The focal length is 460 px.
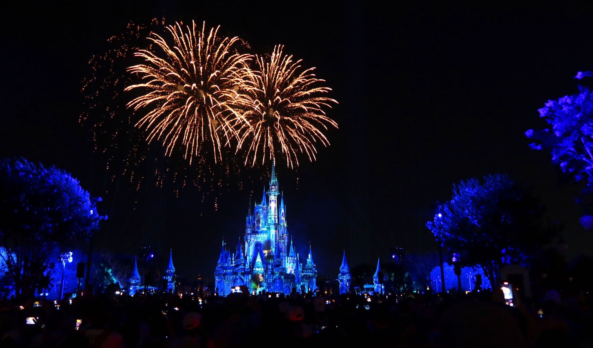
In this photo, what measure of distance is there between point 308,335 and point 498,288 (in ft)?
22.3

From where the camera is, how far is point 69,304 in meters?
19.3

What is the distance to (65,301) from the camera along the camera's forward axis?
2059 cm

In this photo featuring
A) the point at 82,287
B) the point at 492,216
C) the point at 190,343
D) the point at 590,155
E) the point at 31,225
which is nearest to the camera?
the point at 190,343

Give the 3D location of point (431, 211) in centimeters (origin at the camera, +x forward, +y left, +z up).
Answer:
(3262, -960, -269)

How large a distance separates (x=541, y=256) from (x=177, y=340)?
37.5 meters

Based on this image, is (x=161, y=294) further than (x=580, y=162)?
Yes

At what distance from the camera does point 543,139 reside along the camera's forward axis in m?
21.3

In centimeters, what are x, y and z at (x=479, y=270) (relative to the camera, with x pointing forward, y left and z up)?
(7331, -2922, -1541)

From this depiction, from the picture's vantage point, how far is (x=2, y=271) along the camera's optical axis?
56.3 metres

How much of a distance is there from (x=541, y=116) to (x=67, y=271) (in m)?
69.2

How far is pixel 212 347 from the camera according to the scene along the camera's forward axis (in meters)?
6.89

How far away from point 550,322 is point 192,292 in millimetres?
64212

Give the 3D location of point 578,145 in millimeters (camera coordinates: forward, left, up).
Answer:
(20328, -12463, 1251)

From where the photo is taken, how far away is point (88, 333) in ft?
24.6

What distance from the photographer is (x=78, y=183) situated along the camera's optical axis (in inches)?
1326

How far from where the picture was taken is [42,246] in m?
32.8

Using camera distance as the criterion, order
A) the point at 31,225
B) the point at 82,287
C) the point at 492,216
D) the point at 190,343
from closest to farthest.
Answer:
the point at 190,343 → the point at 31,225 → the point at 492,216 → the point at 82,287

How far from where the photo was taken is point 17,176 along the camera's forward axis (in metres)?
29.9

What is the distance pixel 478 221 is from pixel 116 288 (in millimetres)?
52024

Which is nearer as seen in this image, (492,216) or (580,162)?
(580,162)

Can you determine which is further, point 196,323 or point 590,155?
point 590,155

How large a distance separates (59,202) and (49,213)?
3.23ft
